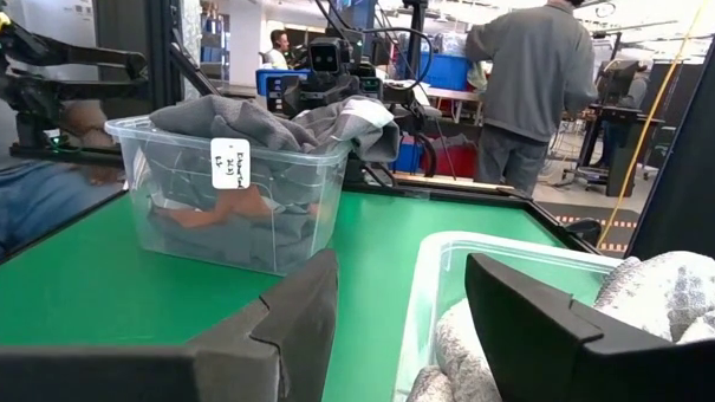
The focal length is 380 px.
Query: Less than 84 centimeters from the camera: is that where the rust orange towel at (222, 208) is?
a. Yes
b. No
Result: a
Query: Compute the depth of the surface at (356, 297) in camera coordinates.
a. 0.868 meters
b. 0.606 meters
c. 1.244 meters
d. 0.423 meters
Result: d
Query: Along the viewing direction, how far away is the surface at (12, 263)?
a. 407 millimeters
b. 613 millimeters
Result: a
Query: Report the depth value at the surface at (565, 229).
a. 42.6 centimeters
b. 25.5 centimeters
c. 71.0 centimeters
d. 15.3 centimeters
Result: c
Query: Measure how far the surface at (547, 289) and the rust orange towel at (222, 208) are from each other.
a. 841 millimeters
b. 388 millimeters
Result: b
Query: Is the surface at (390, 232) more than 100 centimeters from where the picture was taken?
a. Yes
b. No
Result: b
